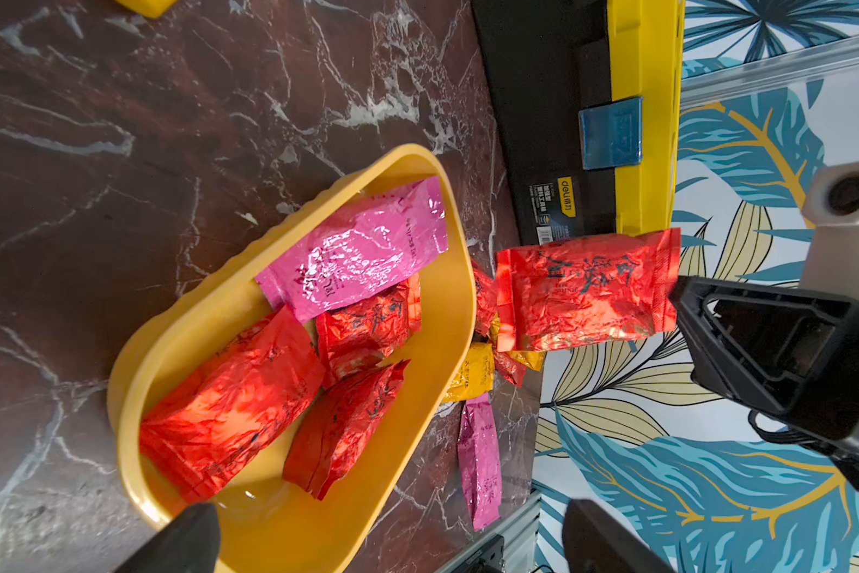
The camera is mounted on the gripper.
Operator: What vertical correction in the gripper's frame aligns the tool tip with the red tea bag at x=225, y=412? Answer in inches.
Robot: 1.6 inches down
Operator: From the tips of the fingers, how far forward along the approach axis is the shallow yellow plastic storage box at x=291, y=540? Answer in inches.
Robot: 2.8 inches
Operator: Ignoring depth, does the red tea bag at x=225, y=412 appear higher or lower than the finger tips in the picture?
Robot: Higher
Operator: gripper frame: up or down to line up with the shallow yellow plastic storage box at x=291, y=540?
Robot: Down
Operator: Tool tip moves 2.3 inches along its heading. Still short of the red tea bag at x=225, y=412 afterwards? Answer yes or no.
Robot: Yes
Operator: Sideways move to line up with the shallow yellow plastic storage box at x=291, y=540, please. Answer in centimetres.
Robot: 5.8 centimetres left
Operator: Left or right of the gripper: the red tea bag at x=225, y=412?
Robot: Left
